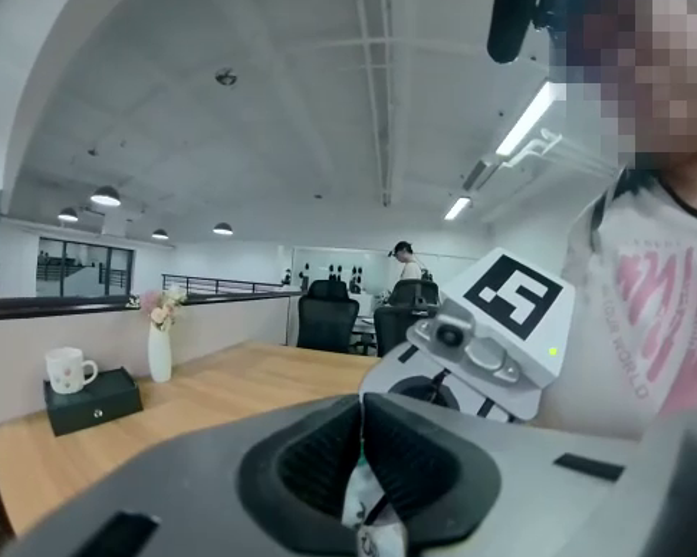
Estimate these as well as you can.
[request] How much is the distance from pixel [479, 395] to pixel [466, 303] in feet?
[reply] 0.2 feet
[request] Looking at this photo, is pixel [352, 98] farther from the camera than pixel [479, 395]?
A: Yes
B: No
[reply] A
[request] Estimate the camera's range to pixel [292, 178].
A: 13.8 feet
B: 31.1 feet
C: 46.6 feet
D: 20.7 feet
[reply] A
[request] Along the viewing direction, how far away is pixel [486, 161]?
A: 3.7 feet
B: 8.0 feet
[reply] B
[request] Does pixel [220, 132] appear closer to the camera than pixel [462, 399] in this picture?
A: No
B: Yes
[reply] A
[request] Based on this photo, what's the distance between pixel [462, 399] and pixel [486, 161]?
A: 15.8 feet
B: 11.2 feet
[reply] B
[request] distance from pixel [220, 132] to pixel [292, 178]?
A: 5.5 feet
B: 18.6 feet
C: 8.3 feet
D: 12.4 feet
[reply] A
